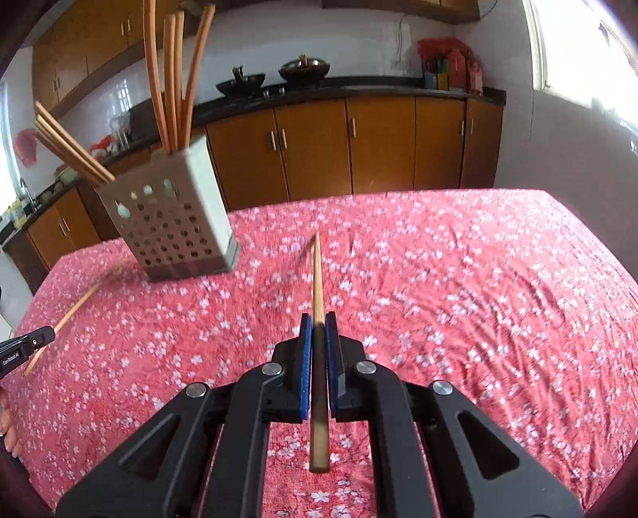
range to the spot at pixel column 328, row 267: 25.6 cm.
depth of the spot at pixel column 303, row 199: 145.3 cm.
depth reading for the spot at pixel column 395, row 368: 16.1 cm.
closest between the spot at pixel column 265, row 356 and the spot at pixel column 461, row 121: The spot at pixel column 265, row 356.
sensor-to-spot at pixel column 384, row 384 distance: 6.4 cm.
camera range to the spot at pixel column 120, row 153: 104.0 cm.
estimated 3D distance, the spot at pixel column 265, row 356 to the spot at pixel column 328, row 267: 11.4 cm.
